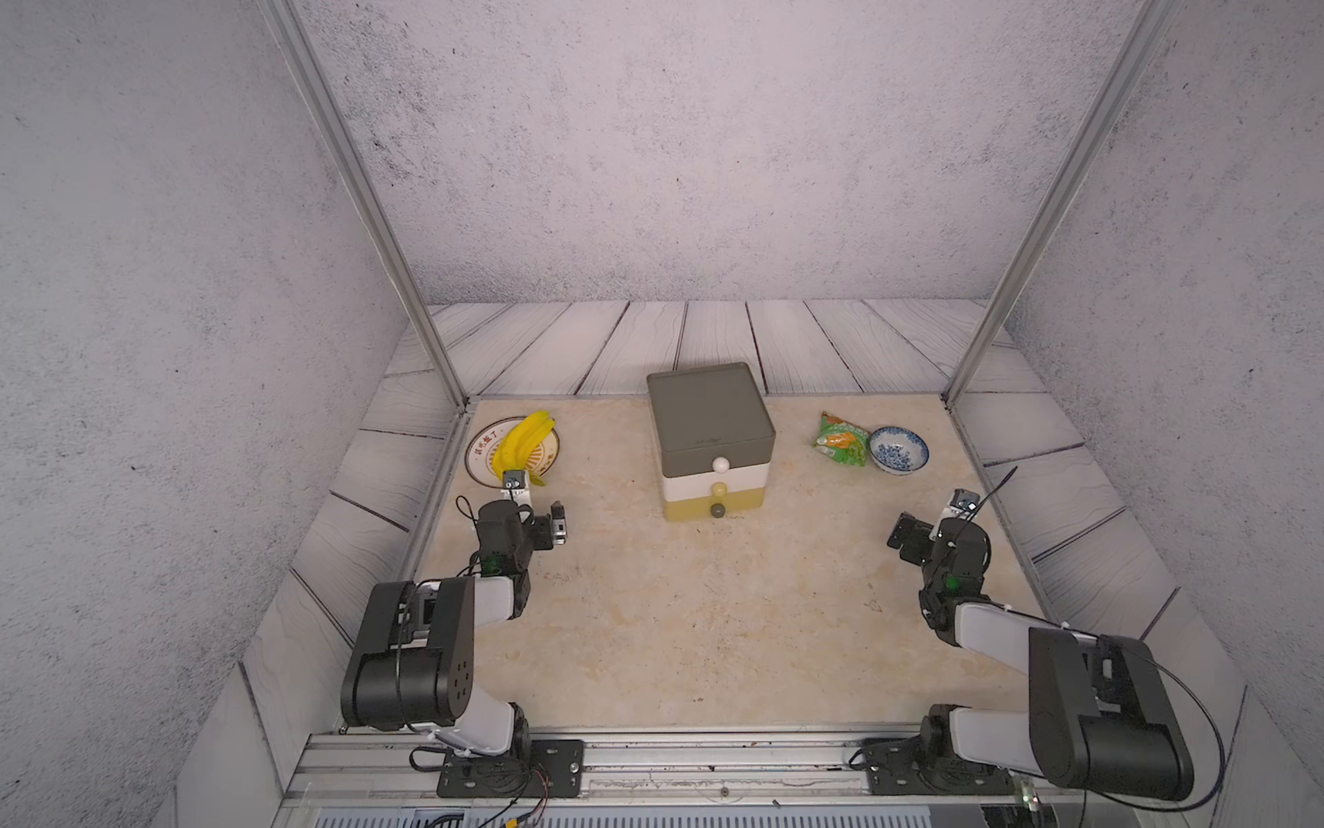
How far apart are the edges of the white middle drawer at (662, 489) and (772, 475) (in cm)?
20.1
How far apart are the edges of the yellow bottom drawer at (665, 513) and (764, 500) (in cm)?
19.5
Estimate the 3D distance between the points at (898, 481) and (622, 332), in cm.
66.4
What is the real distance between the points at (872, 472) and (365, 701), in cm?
93.2
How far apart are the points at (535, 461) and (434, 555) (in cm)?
26.5
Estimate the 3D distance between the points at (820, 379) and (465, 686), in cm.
100.4
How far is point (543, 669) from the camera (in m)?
0.844
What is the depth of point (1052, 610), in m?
0.944
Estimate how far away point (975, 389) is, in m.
1.201
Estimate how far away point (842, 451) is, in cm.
108.9
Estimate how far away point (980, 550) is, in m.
0.687
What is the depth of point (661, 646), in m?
0.864
